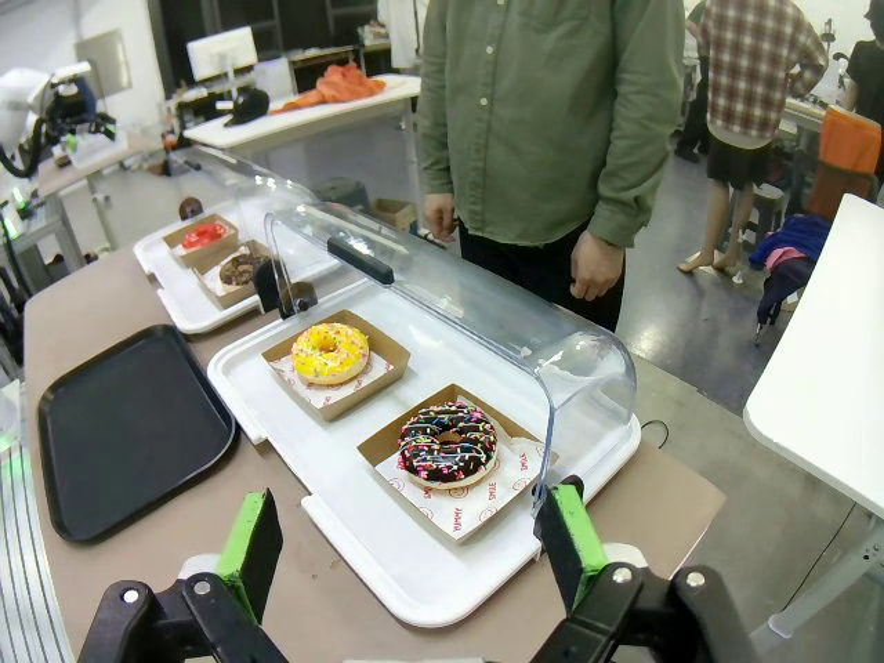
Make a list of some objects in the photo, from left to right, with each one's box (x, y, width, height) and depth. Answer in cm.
white table: [37, 133, 112, 117]; 183.7 cm
black tray: [39, 326, 197, 217]; 55.1 cm
white plastic tray: [133, 198, 204, 136]; 75.1 cm
brown cardboard box: [163, 214, 76, 54]; 92.9 cm
red frosted donut: [182, 222, 46, 28]; 89.1 cm
white table: [184, 75, 239, 128]; 171.5 cm
white monitor: [186, 28, 72, 53]; 373.7 cm
brown cardboard box: [192, 240, 77, 69]; 86.6 cm
white plastic tray: [209, 280, 432, 347]; 38.9 cm
black cap: [225, 88, 44, 38]; 187.3 cm
clear plastic cover: [267, 203, 368, 282]; 35.1 cm
orange cloth: [271, 64, 114, 51]; 199.0 cm
yellow frosted donut: [291, 323, 79, 62]; 58.0 cm
brown cardboard box: [358, 384, 185, 159]; 42.5 cm
chocolate sprinkle donut: [399, 402, 98, 81]; 45.5 cm
white table: [744, 196, 140, 456]; 49.3 cm

